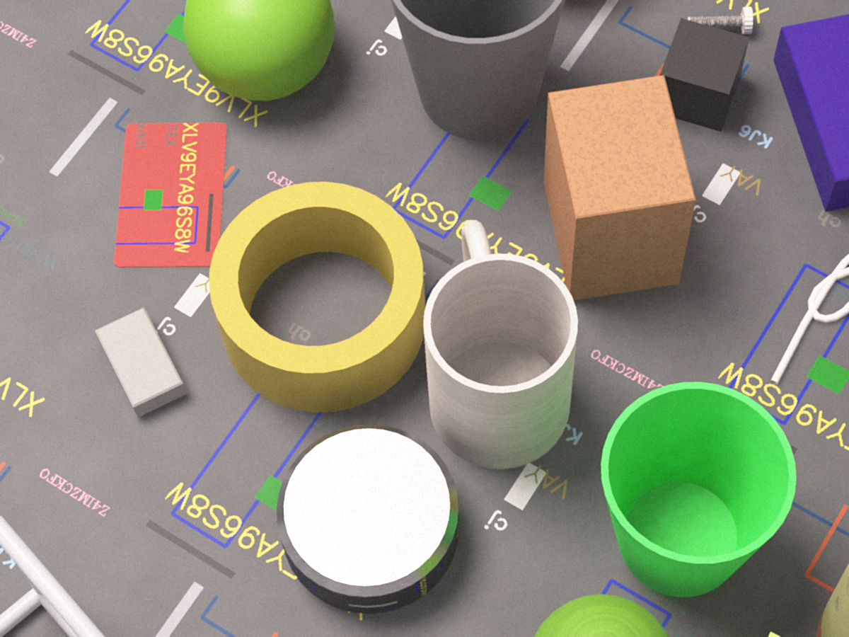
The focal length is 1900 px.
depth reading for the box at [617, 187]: 888 millimetres.
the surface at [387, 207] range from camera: 934 millimetres.
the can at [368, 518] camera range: 877 millimetres.
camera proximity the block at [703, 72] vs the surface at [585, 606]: The surface at [585, 606].
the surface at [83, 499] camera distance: 923 millimetres.
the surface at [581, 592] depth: 895 millimetres.
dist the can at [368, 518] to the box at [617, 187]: 193 millimetres.
